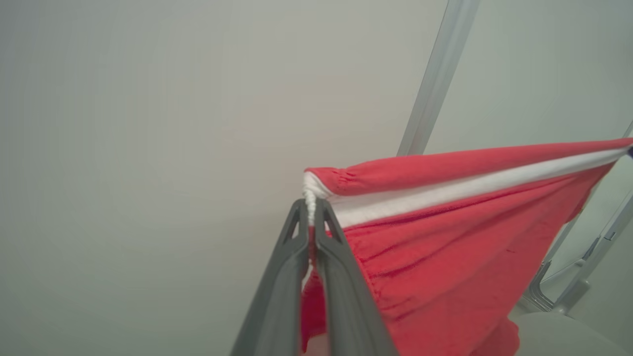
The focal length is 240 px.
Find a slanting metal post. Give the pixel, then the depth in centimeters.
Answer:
(434, 79), 37.7 centimeters

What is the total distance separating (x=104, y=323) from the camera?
32.6cm

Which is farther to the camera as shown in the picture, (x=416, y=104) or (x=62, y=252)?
(x=416, y=104)

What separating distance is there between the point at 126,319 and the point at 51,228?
171mm

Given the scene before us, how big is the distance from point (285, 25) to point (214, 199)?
0.738ft

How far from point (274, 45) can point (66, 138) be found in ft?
0.76

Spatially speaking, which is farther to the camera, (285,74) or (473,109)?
(473,109)

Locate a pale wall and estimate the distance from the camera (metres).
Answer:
(148, 148), 0.266 metres

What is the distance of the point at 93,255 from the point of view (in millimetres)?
286

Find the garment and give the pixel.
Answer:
(444, 267)

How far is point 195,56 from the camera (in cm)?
24.8

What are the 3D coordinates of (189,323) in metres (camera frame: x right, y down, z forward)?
(-0.200, 0.240, 0.382)

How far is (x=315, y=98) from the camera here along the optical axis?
1.033ft

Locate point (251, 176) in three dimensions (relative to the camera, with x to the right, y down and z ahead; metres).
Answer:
(-0.084, 0.006, 0.325)

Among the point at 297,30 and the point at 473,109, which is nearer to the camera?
the point at 297,30

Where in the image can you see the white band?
(444,190)

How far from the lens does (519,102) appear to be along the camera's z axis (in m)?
0.48

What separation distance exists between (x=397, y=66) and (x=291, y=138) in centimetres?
18.0

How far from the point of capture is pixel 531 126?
1.722 ft

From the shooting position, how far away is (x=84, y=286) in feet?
0.97

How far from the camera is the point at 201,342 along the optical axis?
409mm
